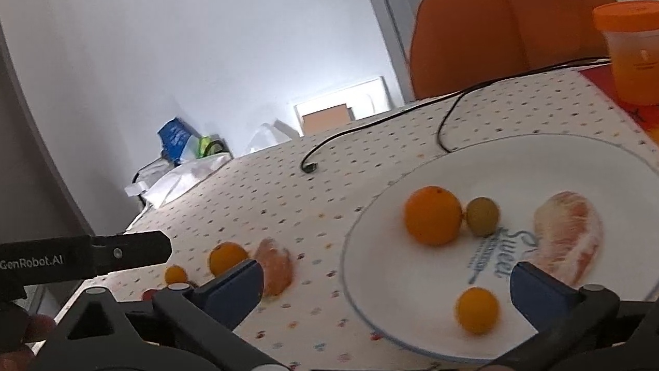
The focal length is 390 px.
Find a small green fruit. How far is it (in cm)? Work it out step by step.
Pixel: (483, 215)
Opposite edges: (481, 197), (481, 237)
Span in the image = 237 - 197 = 40 px
Actual span ≈ 2.7 cm
Depth = focal length × actual span / span in the image = 390 × 2.7 / 40 = 26.3 cm
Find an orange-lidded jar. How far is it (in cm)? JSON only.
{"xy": [638, 56], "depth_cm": 33.2}
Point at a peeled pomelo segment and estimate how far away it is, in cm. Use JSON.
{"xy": [571, 237], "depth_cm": 20.0}
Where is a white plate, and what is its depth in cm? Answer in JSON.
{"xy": [632, 166], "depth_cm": 21.6}
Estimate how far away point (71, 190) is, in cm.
223.4
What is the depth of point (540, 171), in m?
0.278
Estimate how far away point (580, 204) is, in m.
0.219
